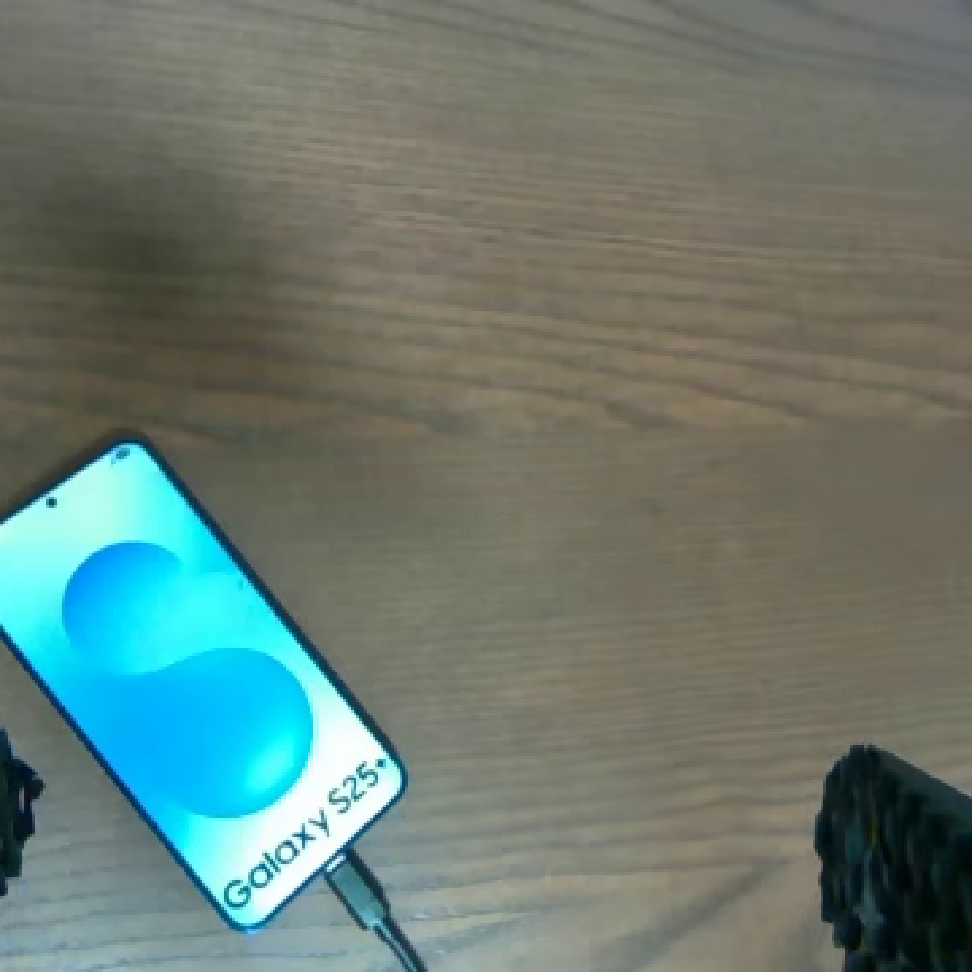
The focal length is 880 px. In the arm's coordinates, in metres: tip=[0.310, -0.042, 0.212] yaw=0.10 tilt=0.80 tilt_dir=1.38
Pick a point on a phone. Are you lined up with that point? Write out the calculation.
Phone: pixel (233, 738)
Spot straight below the gripper: (236, 770)
Offset right in the picture ~ -0.002 m
Offset up in the picture ~ 0.010 m
Picture right, in the arm's axes = (cos(yaw), sin(yaw)) = (cos(0.10), sin(0.10)) = (0.995, 0.100)
Picture up, in the arm's axes = (-sin(yaw), cos(yaw)) = (-0.100, 0.995)
Move = offset right * picture right + offset up * picture up = -0.002 * (0.995, 0.100) + 0.010 * (-0.100, 0.995) = (-0.003, 0.010) m
Target = tip + move = (0.310, -0.042) + (-0.003, 0.010) = (0.307, -0.032) m
Length of the move = sqrt((-0.003)**2 + 0.010**2) = 0.010 m
Lined up (within 0.02 m)? 0.010 < 0.02, so yes
